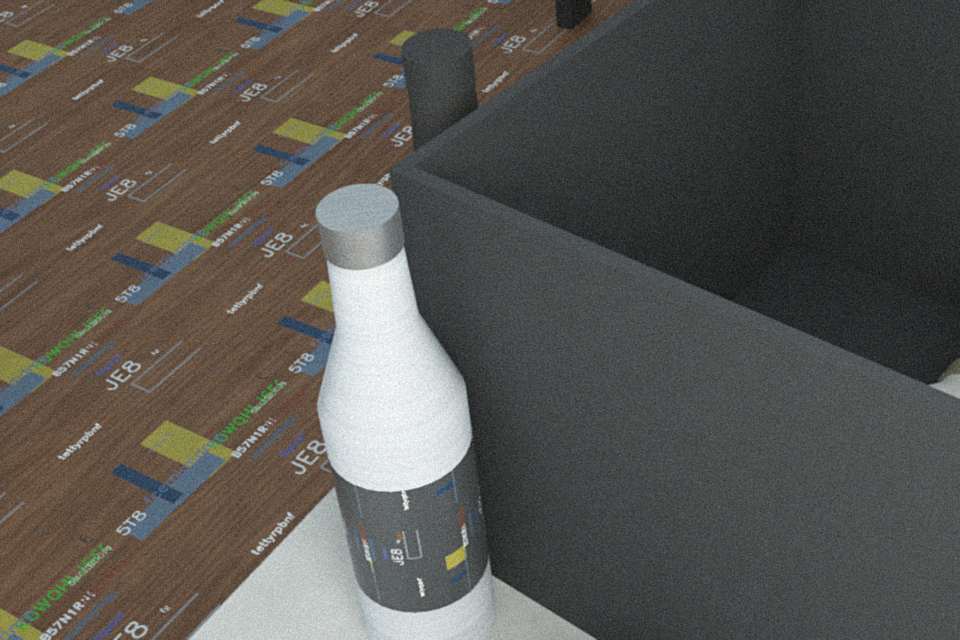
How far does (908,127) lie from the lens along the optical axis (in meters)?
0.75

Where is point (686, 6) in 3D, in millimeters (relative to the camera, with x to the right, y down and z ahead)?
(95, -144, 667)

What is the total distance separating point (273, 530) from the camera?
1.75m

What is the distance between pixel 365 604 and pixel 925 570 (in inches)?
10.20

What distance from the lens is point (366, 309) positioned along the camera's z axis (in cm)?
53.5

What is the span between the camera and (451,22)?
2.69 metres

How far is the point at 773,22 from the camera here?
735mm

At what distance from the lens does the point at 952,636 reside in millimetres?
486

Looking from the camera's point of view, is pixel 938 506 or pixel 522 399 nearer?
pixel 938 506

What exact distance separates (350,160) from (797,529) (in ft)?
6.26

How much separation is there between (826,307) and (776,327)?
352 mm

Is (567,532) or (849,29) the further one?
(849,29)

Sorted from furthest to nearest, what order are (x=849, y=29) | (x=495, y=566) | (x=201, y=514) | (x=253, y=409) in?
(x=253, y=409) > (x=201, y=514) > (x=849, y=29) > (x=495, y=566)

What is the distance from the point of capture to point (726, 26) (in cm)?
70.1

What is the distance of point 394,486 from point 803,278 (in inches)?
13.65

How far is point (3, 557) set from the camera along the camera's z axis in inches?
69.21

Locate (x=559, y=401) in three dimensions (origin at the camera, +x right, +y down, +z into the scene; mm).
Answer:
(31, 32, 568)
